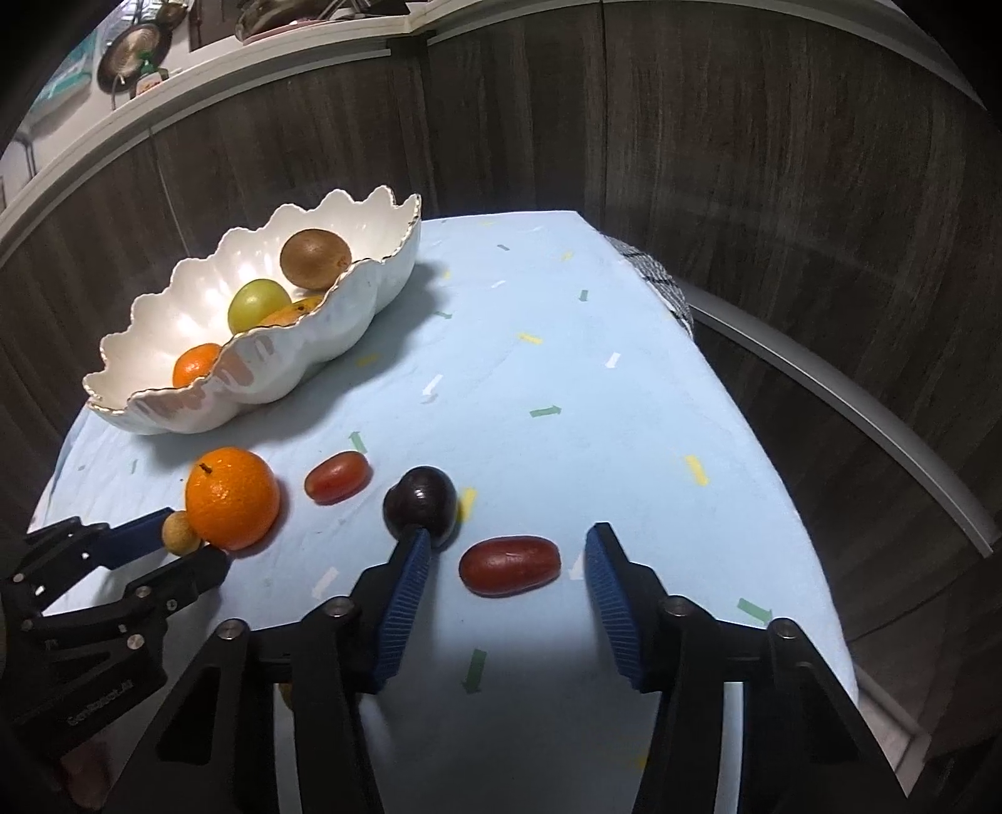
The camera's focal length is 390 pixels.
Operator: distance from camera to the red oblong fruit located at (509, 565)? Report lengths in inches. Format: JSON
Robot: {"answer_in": 4.5}
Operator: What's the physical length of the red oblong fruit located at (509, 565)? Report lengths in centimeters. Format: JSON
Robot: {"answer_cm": 3.3}
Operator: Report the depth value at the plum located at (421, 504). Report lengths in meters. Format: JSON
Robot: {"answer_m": 0.123}
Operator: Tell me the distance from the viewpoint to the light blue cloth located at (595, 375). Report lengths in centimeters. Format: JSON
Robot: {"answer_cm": 18.9}
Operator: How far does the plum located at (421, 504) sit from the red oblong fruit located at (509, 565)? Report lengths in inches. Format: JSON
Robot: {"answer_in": 1.4}
